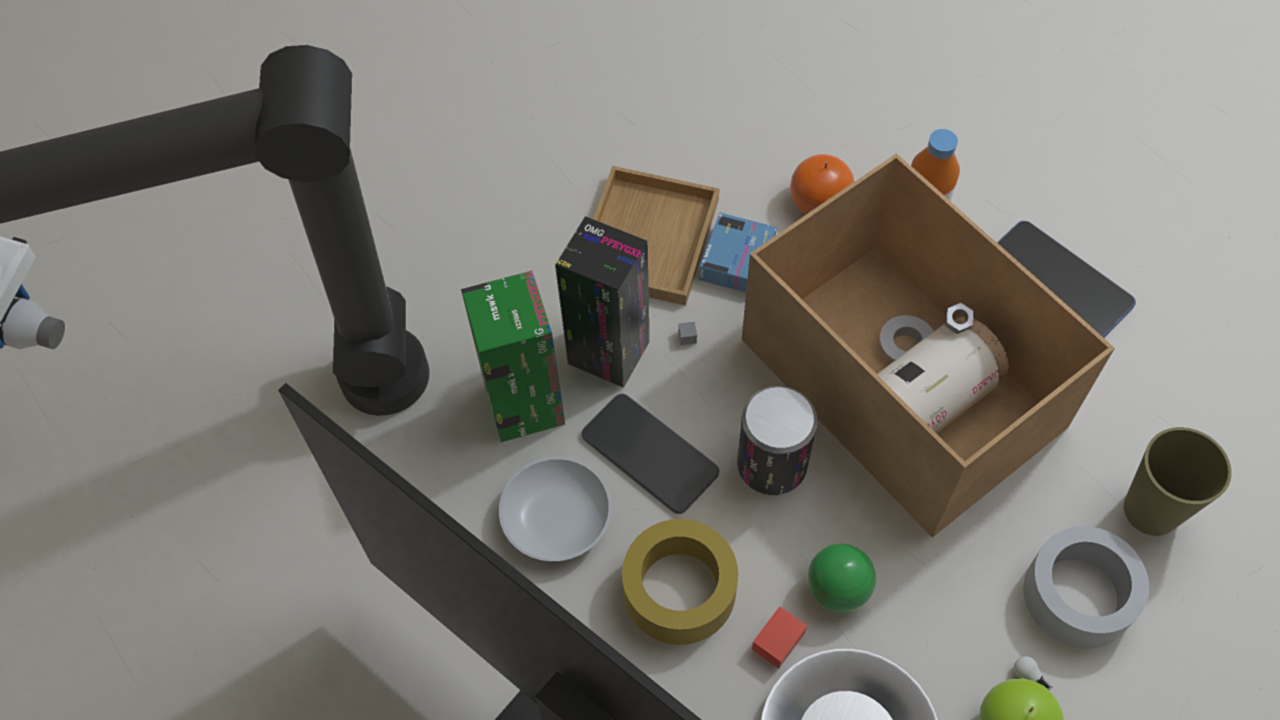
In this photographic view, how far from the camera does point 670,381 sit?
1455 millimetres

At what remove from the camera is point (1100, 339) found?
1.277m

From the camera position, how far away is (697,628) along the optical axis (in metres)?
1.274

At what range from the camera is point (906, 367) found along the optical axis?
1.361 meters

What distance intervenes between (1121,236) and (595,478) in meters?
0.675

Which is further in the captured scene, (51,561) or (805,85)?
(805,85)

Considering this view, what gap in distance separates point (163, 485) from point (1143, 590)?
99.5 centimetres

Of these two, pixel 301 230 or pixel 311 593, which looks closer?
pixel 311 593

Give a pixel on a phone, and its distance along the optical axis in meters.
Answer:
(1069, 277), 1.503 meters

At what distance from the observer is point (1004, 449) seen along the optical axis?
1.274 metres

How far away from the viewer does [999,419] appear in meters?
1.423

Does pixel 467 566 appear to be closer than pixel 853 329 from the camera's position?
Yes

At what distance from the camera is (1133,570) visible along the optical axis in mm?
1290

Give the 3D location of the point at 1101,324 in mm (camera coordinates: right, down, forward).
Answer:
(508, -39, 1472)

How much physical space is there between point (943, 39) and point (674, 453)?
675 millimetres

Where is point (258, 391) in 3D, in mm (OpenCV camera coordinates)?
(-416, 34, 1458)

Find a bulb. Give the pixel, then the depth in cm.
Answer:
(1029, 671), 127.1 cm

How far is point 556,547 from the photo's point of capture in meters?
1.357

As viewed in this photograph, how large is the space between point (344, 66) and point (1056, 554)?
2.634ft
